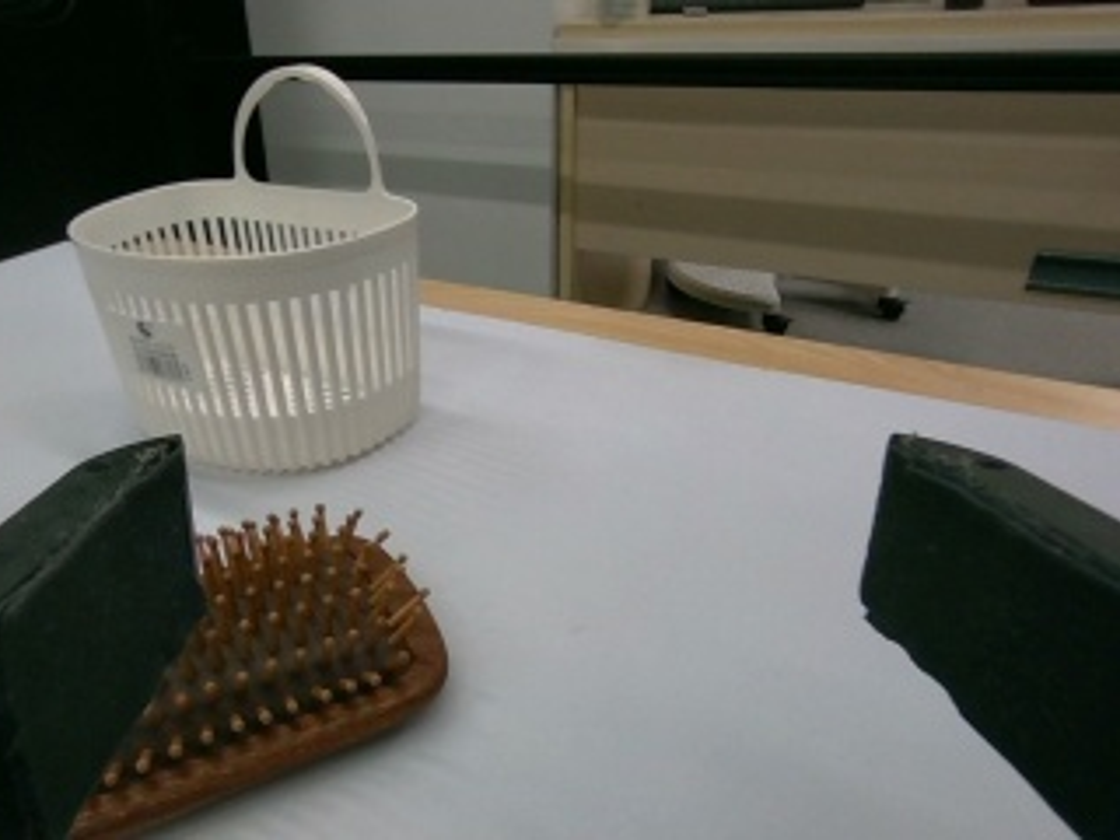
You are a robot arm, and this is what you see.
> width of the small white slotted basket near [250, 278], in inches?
about 5.7 in
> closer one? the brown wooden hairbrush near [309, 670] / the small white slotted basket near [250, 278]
the brown wooden hairbrush
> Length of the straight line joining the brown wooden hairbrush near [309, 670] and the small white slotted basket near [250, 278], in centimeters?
about 14.8 cm
